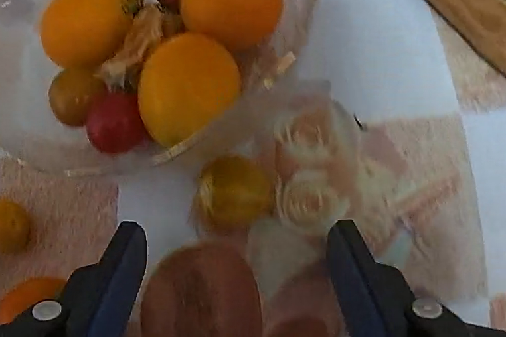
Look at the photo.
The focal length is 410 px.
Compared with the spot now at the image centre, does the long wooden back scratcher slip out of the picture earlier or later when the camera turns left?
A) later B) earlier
B) earlier
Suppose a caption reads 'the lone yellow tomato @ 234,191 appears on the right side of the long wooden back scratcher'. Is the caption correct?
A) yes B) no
B) no
